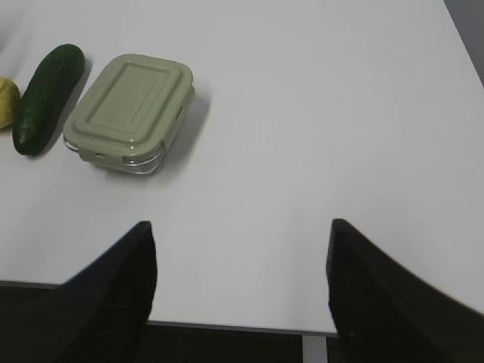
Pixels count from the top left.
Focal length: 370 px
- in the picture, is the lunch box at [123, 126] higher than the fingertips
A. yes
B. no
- A
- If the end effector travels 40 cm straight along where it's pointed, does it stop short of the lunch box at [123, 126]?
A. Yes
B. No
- B
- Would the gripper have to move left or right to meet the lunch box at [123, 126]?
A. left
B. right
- A
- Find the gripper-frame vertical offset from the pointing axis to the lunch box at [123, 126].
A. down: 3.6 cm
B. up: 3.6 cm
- A
